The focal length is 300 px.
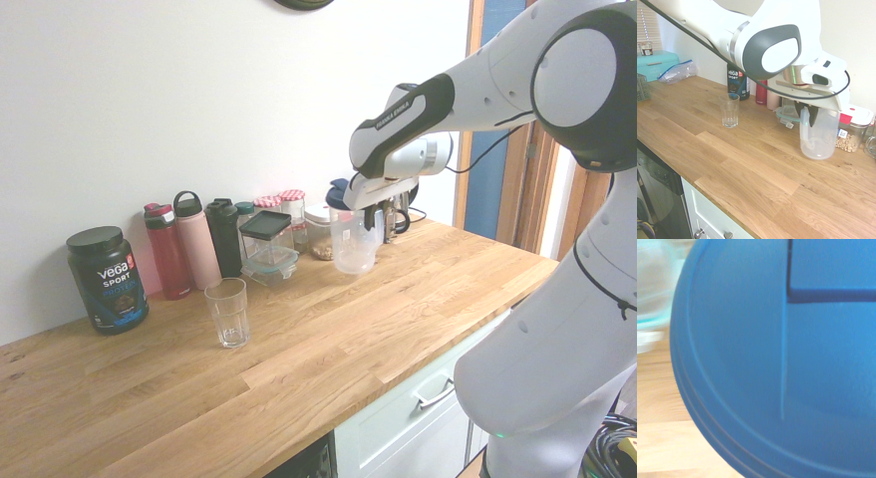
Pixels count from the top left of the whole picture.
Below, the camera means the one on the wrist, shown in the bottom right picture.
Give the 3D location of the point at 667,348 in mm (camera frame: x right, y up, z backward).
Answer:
(-107, 12, -367)

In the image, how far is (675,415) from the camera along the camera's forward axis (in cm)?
33.4

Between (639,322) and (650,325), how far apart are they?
0.011m

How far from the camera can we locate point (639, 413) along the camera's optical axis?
1.097ft

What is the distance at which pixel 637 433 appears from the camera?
325 mm

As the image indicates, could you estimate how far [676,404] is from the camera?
1.112ft

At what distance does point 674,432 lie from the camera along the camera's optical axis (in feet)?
1.070

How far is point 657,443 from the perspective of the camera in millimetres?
321

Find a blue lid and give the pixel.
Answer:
(802, 363)

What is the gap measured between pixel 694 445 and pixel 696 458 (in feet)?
0.045

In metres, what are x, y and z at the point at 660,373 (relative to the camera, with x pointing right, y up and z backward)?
(-0.111, -0.017, -0.355)

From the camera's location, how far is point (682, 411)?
13.22 inches

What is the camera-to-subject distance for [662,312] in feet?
1.068
